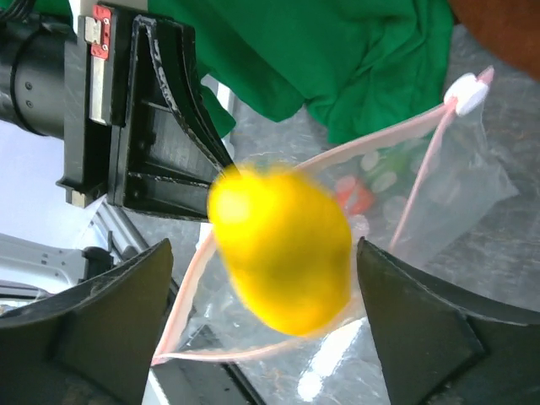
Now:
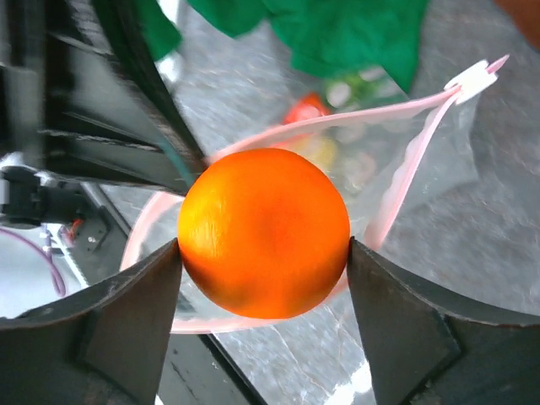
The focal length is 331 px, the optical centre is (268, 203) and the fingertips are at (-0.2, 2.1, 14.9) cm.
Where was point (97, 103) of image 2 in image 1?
[168, 152]
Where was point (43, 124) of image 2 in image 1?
[127, 168]
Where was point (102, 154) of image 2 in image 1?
[170, 195]
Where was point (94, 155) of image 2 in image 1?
[164, 196]
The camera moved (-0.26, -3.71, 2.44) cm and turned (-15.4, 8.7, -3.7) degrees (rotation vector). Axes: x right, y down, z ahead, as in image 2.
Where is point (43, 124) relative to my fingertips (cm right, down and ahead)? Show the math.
Match in image 1: (127, 168)
Lens distortion: small
Corrected for the turn = (127, 168) rotated by (15.4, -8.7, 3.7) degrees = (55, 53)
Disparity in y = 53 - 124 = -71 px
Pixels from centre = 53 - 203 = -150 px
Depth = (focal length * move down - pixels from centre * move ahead) / disparity = (331 * (-3.71) - (-150) * 2.44) / (-71) = (-1228.01 - (-366)) / (-71) = -862.01 / (-71) = 12.1 cm
Right of the camera = (x - centre x) * depth / focal length = (43 - 268) * 12.1 / 331 = -8.2 cm
Down from the camera = (y - centre y) * depth / focal length = (124 - 203) * 12.1 / 331 = -2.9 cm
Offset = (right, down, depth) - fingertips = (-8.2, -2.9, 12.1) - (-0.2, 2.1, 14.9) = (-8.0, -5.0, -2.8) cm
Would closing now pinch that exact spot? no
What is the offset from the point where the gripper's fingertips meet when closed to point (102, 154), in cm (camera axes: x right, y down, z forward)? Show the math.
Match in image 1: (170, 195)
Lens distortion: small
Corrected for the turn = (170, 195) rotated by (15.4, -8.7, 3.7) degrees = (110, 91)
Disparity in y = 91 - 154 = -63 px
Pixels from centre = 91 - 203 = -112 px
Depth = (focal length * move down - pixels from centre * move ahead) / disparity = (331 * (-3.71) - (-112) * 2.44) / (-63) = (-1228.01 - (-273.28)) / (-63) = -954.73 / (-63) = 15.2 cm
Right of the camera = (x - centre x) * depth / focal length = (102 - 268) * 15.2 / 331 = -7.6 cm
Down from the camera = (y - centre y) * depth / focal length = (154 - 203) * 15.2 / 331 = -2.3 cm
Offset = (right, down, depth) - fingertips = (-7.6, -2.3, 15.2) - (-0.2, 2.1, 14.9) = (-7.4, -4.4, 0.3) cm
Would closing now pinch that exact spot? no
